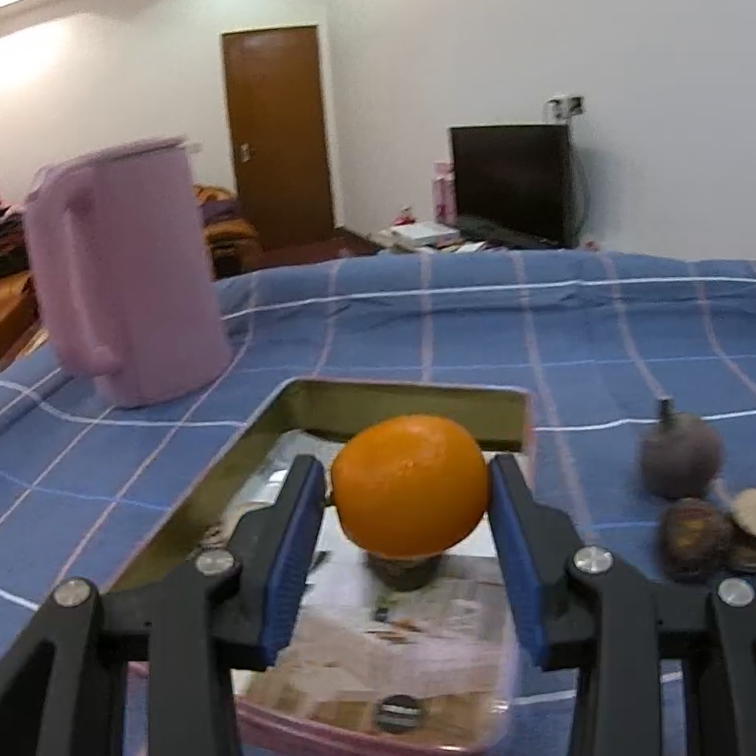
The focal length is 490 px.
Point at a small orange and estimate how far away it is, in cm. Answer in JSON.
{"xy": [410, 481], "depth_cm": 10.4}
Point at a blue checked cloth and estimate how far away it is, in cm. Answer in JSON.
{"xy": [31, 484], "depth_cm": 26.3}
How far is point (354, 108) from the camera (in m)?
3.571
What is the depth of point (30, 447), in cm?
30.0
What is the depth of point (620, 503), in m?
0.235
